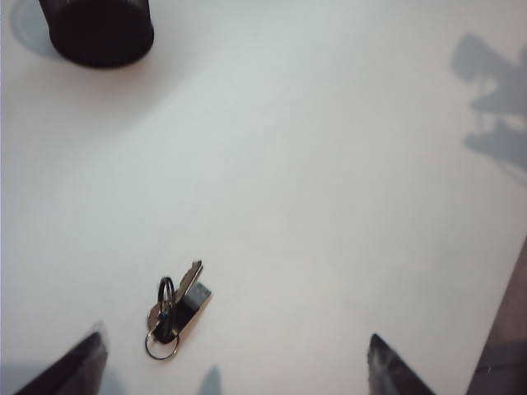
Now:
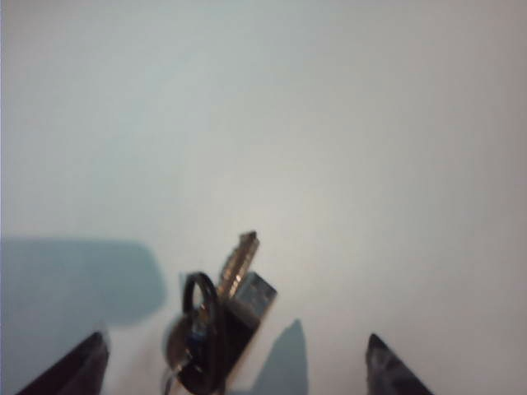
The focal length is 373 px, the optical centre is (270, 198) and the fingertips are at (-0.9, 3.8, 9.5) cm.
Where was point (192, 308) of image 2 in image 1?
[163, 299]
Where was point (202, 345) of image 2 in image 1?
[167, 318]
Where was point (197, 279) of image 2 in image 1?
[166, 283]
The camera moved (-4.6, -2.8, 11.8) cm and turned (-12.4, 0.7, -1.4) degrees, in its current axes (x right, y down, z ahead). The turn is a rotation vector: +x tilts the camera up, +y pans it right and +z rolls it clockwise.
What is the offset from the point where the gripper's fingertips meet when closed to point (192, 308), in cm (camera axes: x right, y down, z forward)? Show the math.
Same point in image 1: (163, 299)
Lens distortion: small
Corrected for the turn = (163, 299) rotated by (12.4, -0.7, 1.4) degrees = (160, 214)
Parallax in y = 214 − 308 = -94 px
Pixels from centre = 214 − 198 = 16 px
Depth = (focal length × move down − pixels from centre × move ahead) ÷ parallax = (373 × (-2.8) − 16 × 11.8) ÷ (-94) = (-1044.4 − 188.8) ÷ (-94) = -1233.2 ÷ (-94) = 13.1 cm
Right of the camera = (x − centre x) × depth ÷ focal length = (192 − 270) × 13.1 ÷ 373 = -2.7 cm
Down from the camera = (y − centre y) × depth ÷ focal length = (308 − 198) × 13.1 ÷ 373 = 3.9 cm
From the fingertips = (right, down, depth) − fingertips = (-2.7, 3.9, 13.1) − (-0.9, 3.8, 9.5) = (-1.8, 0.1, 3.6) cm
Would the fingertips close on that exact spot? no
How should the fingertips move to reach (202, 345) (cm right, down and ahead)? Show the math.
Same point in image 1: (167, 318)
Lens distortion: small
Corrected for the turn = (167, 318) rotated by (12.4, -0.7, 1.4) degrees = (165, 231)
Parallax in y = 231 − 345 = -114 px
Pixels from centre = 231 − 198 = 33 px
Depth = (focal length × move down − pixels from centre × move ahead) ÷ parallax = (373 × (-2.8) − 33 × 11.8) ÷ (-114) = (-1044.4 − 389.4) ÷ (-114) = -1433.8 ÷ (-114) = 12.6 cm
Right of the camera = (x − centre x) × depth ÷ focal length = (202 − 270) × 12.6 ÷ 373 = -2.3 cm
Down from the camera = (y − centre y) × depth ÷ focal length = (345 − 198) × 12.6 ÷ 373 = 5.0 cm
From the fingertips = (right, down, depth) − fingertips = (-2.3, 5.0, 12.6) − (-0.9, 3.8, 9.5) = (-1.4, 1.2, 3.1) cm
Would the fingertips close on that exact spot? no
